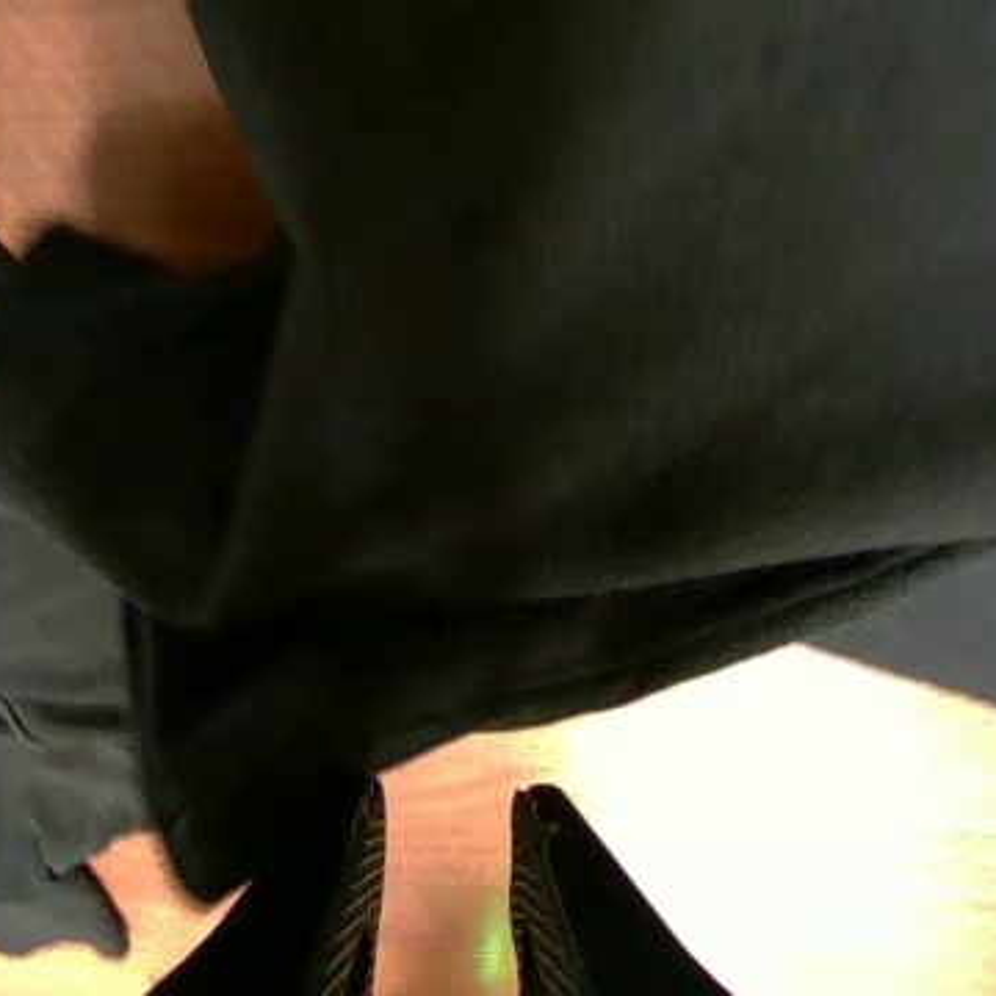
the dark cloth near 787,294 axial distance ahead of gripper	7.8 centimetres
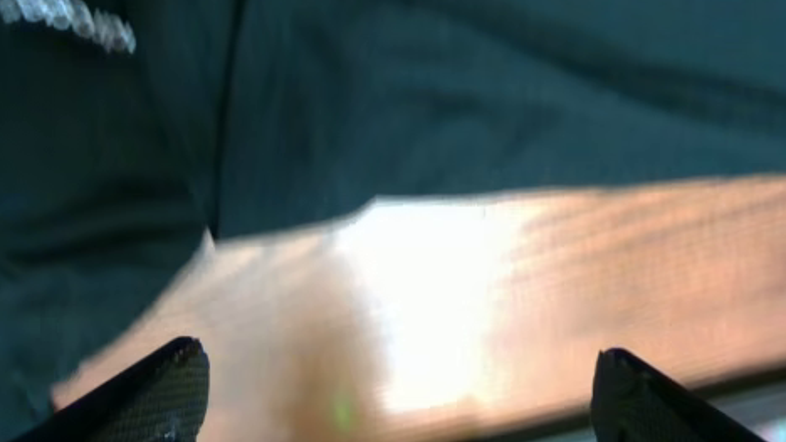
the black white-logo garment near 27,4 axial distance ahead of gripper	10.6 centimetres
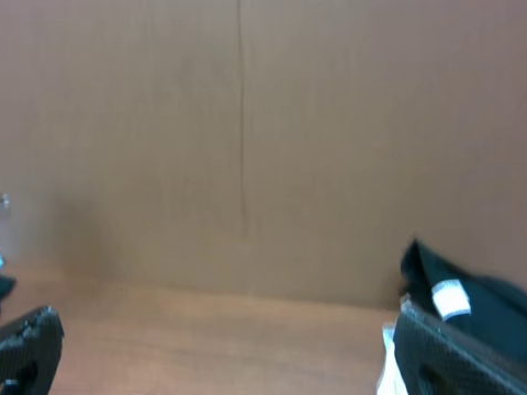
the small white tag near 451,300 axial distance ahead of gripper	23.2 centimetres
